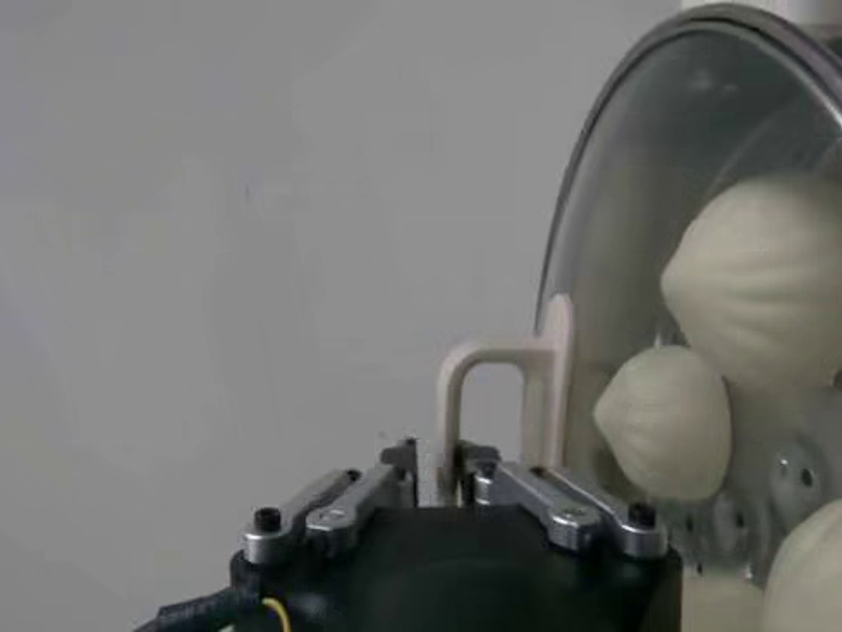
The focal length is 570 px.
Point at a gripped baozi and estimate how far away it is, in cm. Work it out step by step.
Pixel: (664, 409)
Endpoints: (663, 347), (663, 497)
Apparent size = 497 - 347 = 150 px
Real size ≈ 7.2 cm
Distance from the camera = focal length · real size / apparent size = 570 · 7.2 / 150 = 27.4 cm
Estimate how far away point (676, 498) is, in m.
0.278
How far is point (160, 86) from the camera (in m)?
0.521
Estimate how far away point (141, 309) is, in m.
0.545
